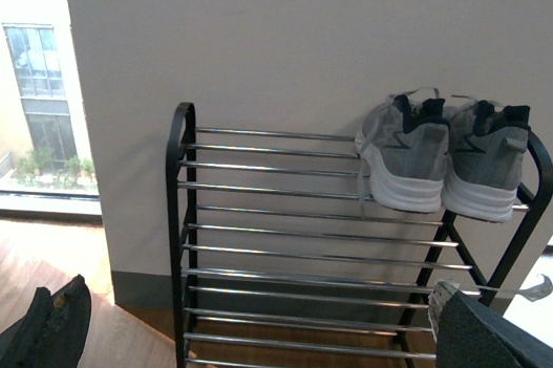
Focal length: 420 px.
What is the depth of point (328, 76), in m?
0.630
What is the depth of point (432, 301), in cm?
9.6
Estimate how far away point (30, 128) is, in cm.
136.3
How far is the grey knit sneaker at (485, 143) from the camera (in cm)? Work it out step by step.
Real size ≈ 13.5 cm
Edges: (482, 219), (488, 103)
Size in the image = sqrt((488 - 482)^2 + (219 - 103)^2) = 116 px
Distance from the camera = focal length * real size / size in the image = 420 * 13.5 / 116 = 48.9 cm
